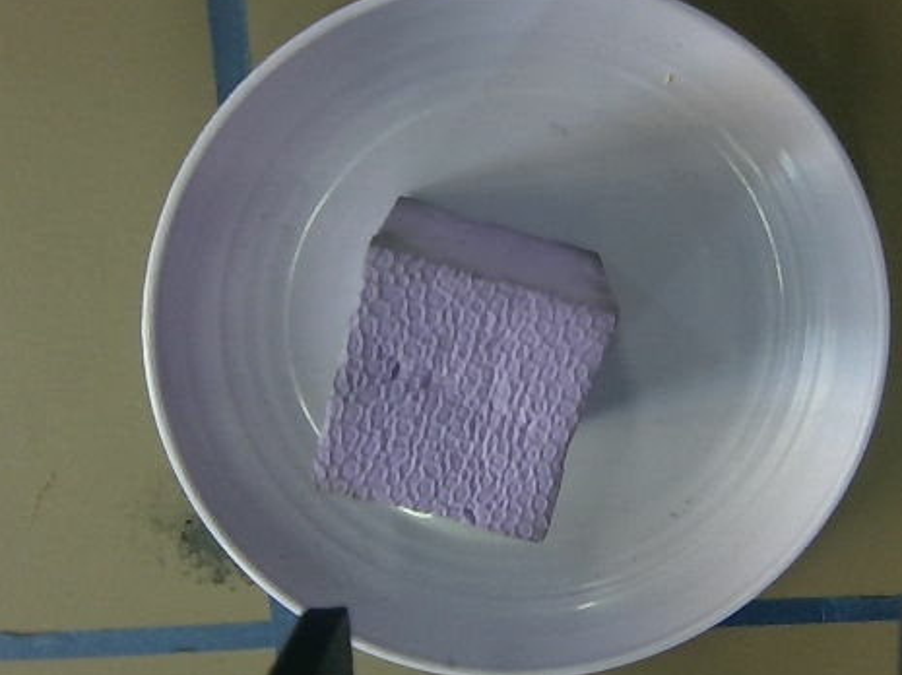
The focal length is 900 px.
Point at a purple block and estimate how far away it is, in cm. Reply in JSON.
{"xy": [468, 394], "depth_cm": 20.2}
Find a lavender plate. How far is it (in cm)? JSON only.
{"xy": [757, 183], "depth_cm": 24.8}
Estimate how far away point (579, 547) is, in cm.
27.7
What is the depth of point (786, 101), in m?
0.229
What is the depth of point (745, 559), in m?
0.265
